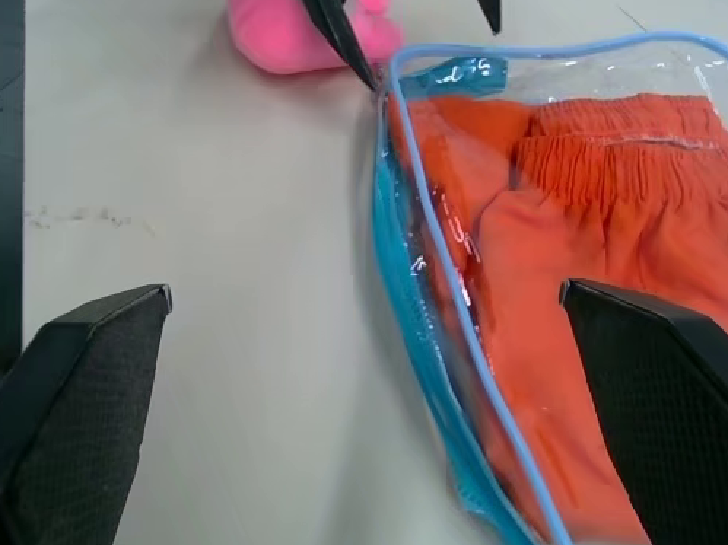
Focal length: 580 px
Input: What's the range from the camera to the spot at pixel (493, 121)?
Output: 27.5 cm
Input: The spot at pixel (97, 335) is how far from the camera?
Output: 7.2 cm
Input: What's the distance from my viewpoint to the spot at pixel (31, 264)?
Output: 23.5 cm
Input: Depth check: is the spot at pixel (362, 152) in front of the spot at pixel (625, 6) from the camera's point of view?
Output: yes
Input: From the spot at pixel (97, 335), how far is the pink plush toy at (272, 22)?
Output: 24.4 cm
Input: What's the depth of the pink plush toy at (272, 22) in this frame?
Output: 27.7 cm
